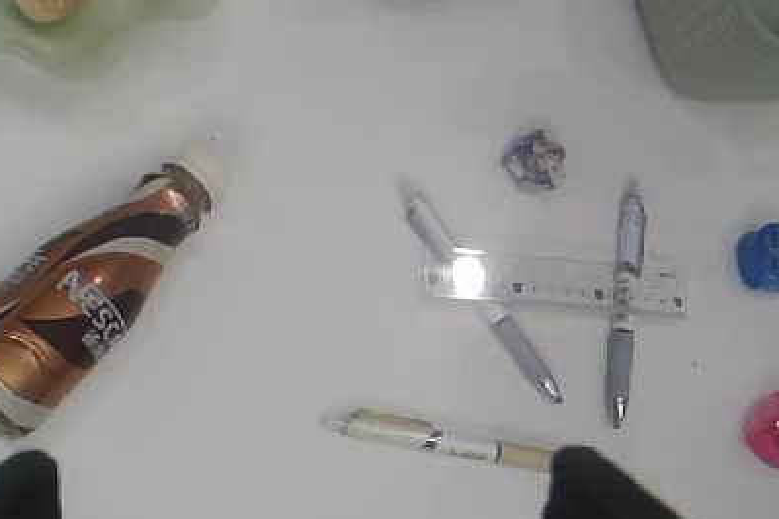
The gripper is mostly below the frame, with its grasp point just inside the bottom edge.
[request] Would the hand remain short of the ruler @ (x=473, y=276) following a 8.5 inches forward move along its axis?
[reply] yes
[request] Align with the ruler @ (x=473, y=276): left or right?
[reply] right
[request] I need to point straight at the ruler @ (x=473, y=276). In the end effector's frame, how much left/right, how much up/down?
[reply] right 3.9 inches / down 4.9 inches
